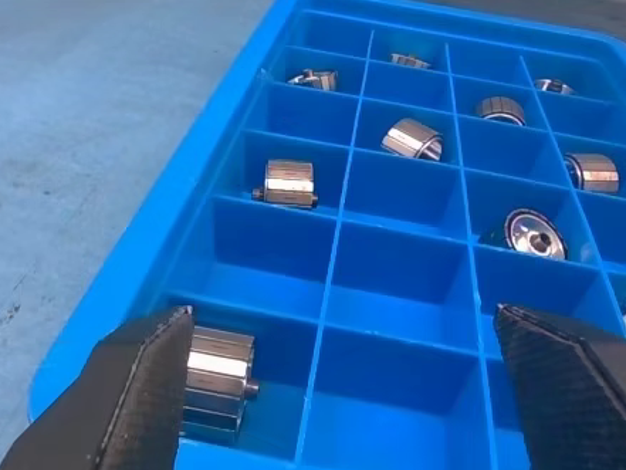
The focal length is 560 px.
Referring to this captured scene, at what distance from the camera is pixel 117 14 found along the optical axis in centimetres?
47.9

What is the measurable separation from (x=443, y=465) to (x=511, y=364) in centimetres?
9.6

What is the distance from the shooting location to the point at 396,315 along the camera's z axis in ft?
0.751

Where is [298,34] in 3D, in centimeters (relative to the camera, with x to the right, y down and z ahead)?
(-1.0, -13.4, 38.2)

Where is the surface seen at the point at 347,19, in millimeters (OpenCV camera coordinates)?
(23, -148, 395)

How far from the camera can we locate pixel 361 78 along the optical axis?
0.357 metres

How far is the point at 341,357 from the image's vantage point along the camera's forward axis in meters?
0.182

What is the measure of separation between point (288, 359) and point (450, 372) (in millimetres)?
53

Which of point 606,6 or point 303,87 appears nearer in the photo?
point 303,87

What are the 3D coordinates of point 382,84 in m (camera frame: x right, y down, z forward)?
(0.043, -0.094, 0.358)

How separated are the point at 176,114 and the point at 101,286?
0.719 ft

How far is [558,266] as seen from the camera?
0.724 feet

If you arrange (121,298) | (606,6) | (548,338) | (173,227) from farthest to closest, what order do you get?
(606,6) > (173,227) > (121,298) > (548,338)

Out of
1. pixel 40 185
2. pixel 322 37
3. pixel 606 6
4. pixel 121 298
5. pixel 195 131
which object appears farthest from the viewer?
pixel 606 6

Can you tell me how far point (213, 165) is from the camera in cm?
21.8

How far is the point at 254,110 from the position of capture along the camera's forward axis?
0.282 metres

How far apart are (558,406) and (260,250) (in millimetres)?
166

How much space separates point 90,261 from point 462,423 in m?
0.163

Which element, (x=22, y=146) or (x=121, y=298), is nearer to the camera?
(x=121, y=298)

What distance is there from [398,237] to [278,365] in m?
0.071

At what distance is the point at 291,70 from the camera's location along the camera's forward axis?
35.6cm

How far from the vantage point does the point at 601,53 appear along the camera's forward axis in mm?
388

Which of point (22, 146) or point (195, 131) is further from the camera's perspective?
point (22, 146)
